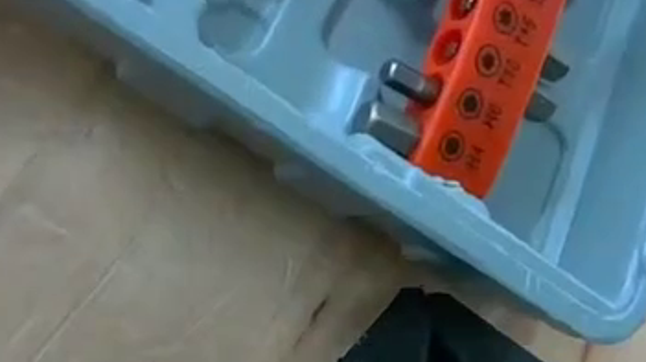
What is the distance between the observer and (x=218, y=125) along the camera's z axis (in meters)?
0.089

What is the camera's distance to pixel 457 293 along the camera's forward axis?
113 millimetres

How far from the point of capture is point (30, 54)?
88 mm

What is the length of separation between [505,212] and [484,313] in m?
0.020

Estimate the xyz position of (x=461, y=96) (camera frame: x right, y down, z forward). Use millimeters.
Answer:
(23, -14, 97)

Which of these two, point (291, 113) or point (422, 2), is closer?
point (291, 113)

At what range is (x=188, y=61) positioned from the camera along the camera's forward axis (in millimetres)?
72

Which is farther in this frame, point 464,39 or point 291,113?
point 464,39

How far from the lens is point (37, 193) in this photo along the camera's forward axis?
0.086 metres

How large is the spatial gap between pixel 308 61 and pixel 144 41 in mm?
34

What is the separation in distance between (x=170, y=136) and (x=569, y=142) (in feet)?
0.265

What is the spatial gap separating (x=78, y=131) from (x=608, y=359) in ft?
0.392

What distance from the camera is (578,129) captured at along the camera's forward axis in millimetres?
125

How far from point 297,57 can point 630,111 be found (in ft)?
0.239

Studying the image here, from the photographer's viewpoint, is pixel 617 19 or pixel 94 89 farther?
pixel 617 19

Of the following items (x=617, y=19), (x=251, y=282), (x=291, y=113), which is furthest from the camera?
(x=617, y=19)

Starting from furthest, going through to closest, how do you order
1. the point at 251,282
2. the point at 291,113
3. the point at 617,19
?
the point at 617,19, the point at 251,282, the point at 291,113

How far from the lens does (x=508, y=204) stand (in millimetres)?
115

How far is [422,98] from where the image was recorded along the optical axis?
9.8 centimetres

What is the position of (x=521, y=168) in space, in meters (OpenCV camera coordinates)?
(0.040, -0.003, 0.118)

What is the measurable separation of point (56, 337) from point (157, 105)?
0.037 meters

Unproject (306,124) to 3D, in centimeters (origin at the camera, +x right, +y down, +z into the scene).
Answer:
(-0.2, -0.7, 7.6)

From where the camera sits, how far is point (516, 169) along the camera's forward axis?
4.61 inches
